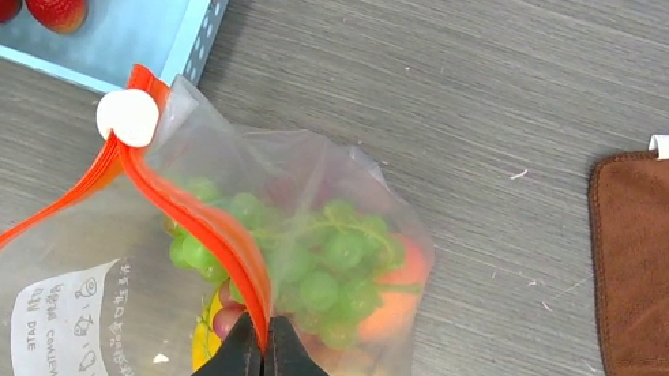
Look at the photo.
Would moving right or moving left take the gripper away from the white slider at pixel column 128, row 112?
1) right
2) left
1
If the gripper travels 0.07 meters the way it's pointing, do its fingertips stop short of the point level with the white slider?
1) Yes
2) No
2
